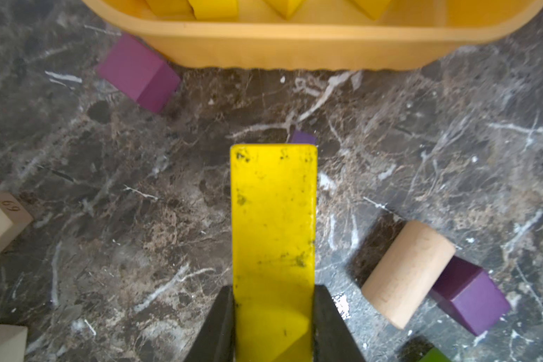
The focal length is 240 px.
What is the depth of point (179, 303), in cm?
16.7
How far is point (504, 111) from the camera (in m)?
0.180
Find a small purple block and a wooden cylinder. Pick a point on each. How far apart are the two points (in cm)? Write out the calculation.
Small purple block: at (134, 68), depth ≈ 14.1 cm
Wooden cylinder: at (398, 285), depth ≈ 14.6 cm
Gap across the image ≈ 20.3 cm
Depth gap = 14.6 − 14.1 = 0.5 cm
Total distance = √(gap across the image² + depth gap²) = √(20.3² + 0.5²) = 20.3 cm
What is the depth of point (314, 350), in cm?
8.6
